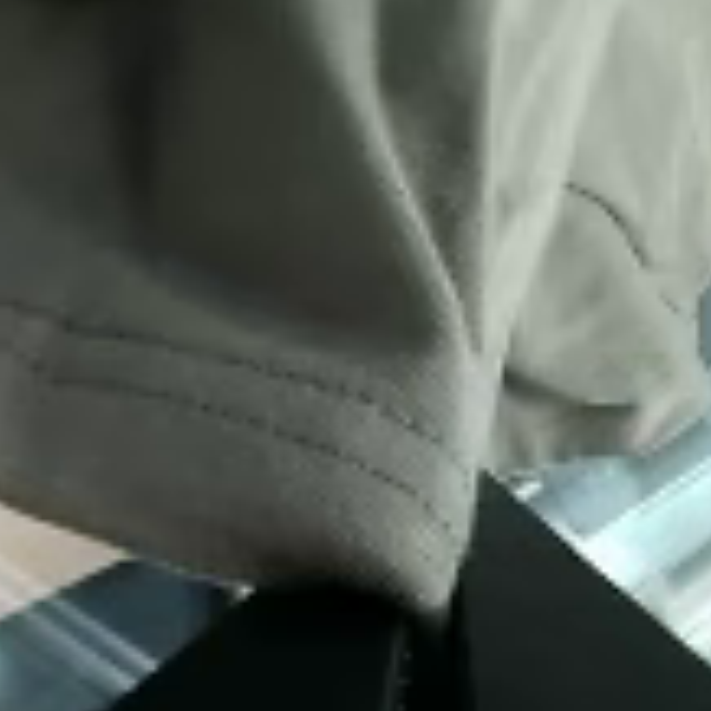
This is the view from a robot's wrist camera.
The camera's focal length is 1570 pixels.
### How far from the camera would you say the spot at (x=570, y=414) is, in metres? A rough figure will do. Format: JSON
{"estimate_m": 0.50}

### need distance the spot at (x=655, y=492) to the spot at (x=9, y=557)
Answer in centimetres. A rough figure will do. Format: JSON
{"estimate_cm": 31}

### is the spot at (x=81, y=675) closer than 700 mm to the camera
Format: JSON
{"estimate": true}

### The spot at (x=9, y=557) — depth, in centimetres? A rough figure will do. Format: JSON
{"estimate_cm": 34}

